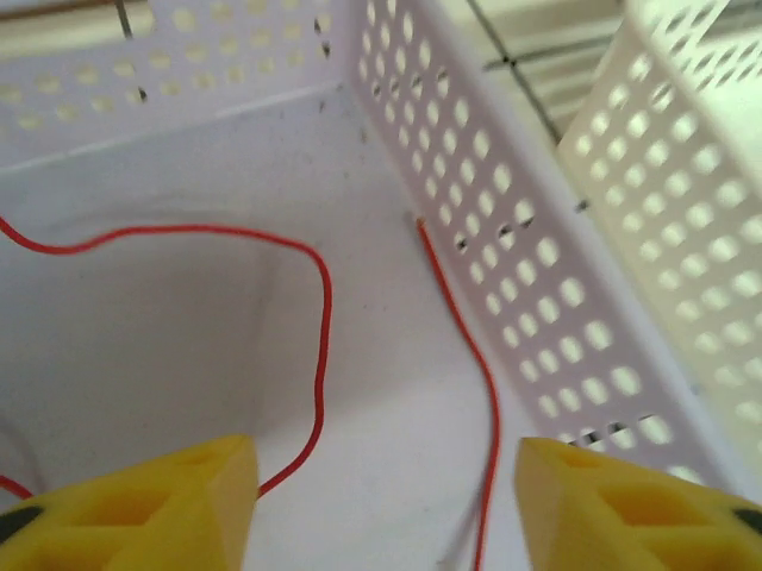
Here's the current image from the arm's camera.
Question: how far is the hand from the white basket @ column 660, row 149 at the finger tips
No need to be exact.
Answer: Distance is 17 centimetres.

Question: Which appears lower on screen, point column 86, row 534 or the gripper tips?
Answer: Point column 86, row 534 is lower in the picture.

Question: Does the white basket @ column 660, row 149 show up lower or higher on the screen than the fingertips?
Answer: The white basket @ column 660, row 149 is higher in the photo.

